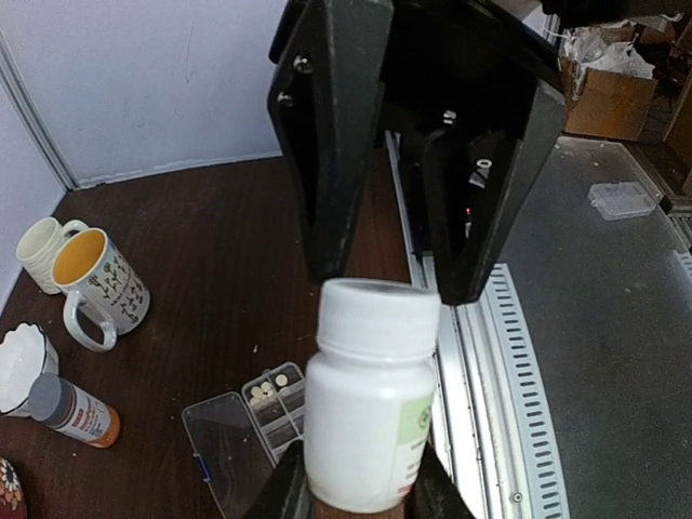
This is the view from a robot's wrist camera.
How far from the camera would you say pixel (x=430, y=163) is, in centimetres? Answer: 14.7
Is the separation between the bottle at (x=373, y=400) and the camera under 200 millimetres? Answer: yes
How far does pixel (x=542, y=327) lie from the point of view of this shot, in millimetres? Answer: 389
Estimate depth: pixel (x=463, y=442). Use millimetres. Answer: 319
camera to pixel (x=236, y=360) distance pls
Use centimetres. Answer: 38.5
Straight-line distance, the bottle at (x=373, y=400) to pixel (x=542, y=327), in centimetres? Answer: 39.1
